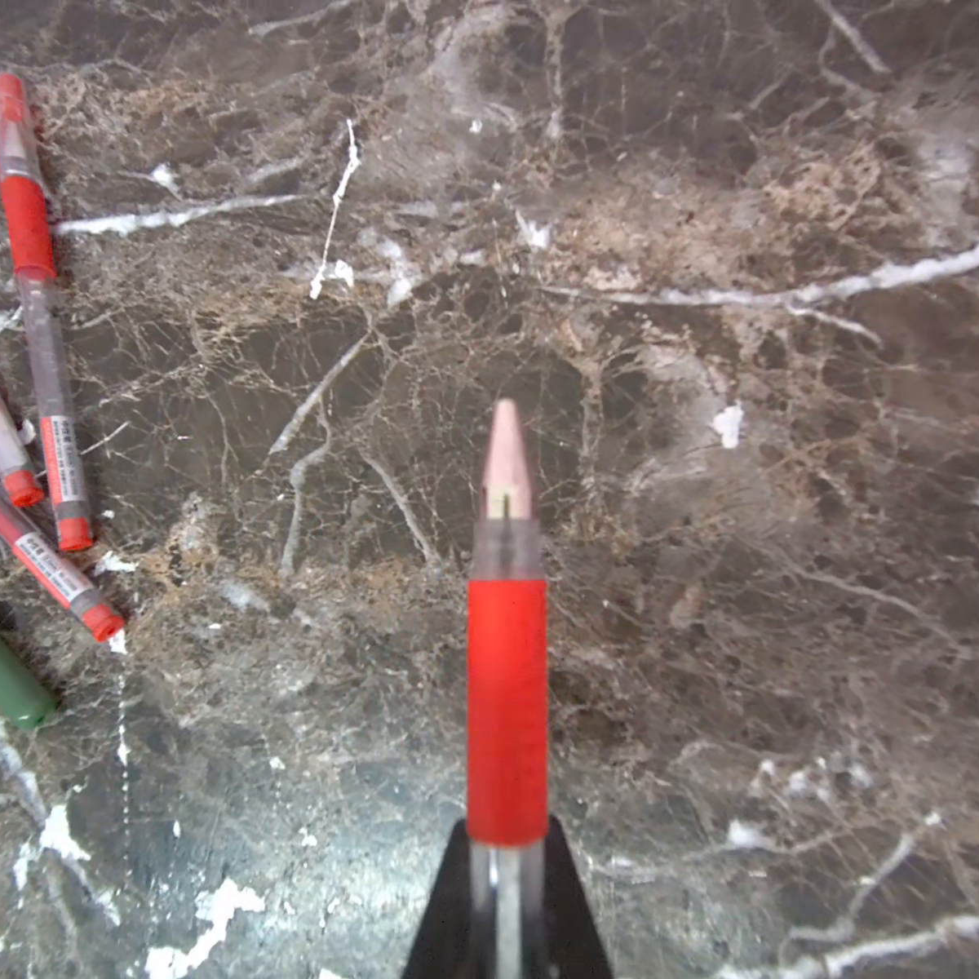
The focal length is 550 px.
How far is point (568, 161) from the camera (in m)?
0.17
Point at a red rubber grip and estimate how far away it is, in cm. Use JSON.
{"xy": [24, 195], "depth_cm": 17.5}
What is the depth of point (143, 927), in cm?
15.7
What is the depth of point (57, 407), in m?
0.17
